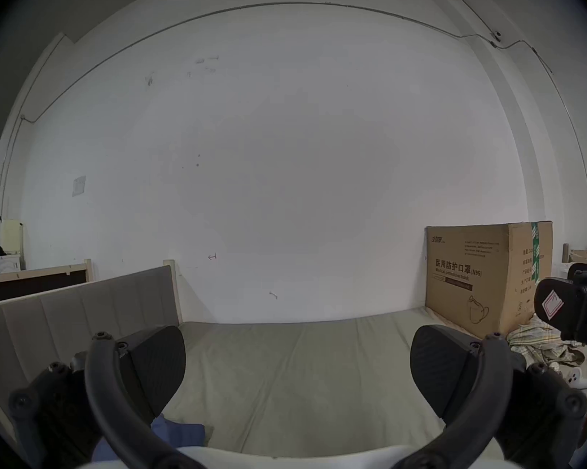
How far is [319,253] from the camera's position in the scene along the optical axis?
3.541ft

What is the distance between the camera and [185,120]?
1087mm

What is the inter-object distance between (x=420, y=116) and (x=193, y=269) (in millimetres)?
1753

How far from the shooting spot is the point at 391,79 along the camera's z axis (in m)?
1.066

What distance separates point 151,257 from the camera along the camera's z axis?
108.3cm

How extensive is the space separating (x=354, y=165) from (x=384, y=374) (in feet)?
3.340

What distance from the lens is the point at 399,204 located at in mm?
1077

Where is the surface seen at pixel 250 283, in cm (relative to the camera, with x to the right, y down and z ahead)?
(-23.2, 26.8, 108.1)

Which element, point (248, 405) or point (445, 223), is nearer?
point (248, 405)

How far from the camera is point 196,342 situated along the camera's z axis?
818mm

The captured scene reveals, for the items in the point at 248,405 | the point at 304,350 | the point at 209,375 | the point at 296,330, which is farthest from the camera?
the point at 296,330

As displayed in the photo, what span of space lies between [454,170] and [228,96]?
1567 millimetres

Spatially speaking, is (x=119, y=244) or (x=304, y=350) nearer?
(x=304, y=350)

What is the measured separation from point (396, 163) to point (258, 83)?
3.321 feet

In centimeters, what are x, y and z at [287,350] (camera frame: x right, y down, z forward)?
(-2.9, 48.9, 77.4)

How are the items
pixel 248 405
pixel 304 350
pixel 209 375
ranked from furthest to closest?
pixel 304 350 → pixel 209 375 → pixel 248 405

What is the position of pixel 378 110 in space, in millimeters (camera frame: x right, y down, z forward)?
(535, -792, 1074)

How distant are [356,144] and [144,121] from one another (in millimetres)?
1491

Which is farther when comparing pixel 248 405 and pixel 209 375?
pixel 209 375

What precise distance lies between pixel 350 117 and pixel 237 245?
999mm

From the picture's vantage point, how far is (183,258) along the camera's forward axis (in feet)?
3.555

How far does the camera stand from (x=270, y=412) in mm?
421

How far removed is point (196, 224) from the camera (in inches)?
42.68
